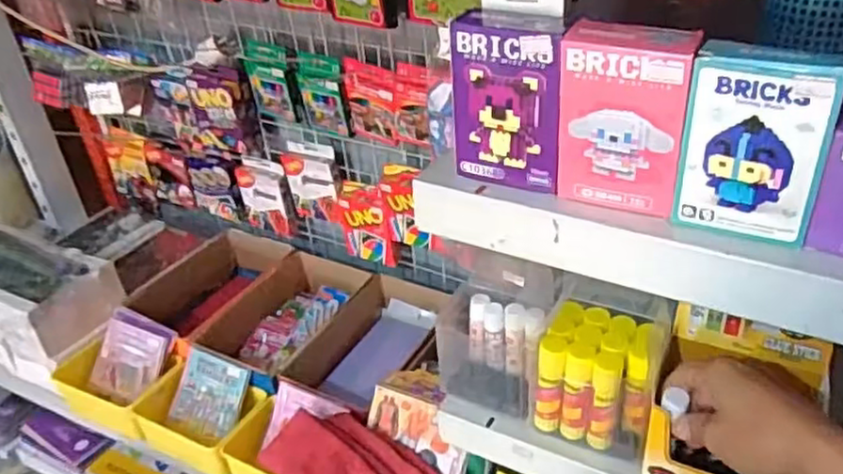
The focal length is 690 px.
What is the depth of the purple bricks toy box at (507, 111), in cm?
47.3
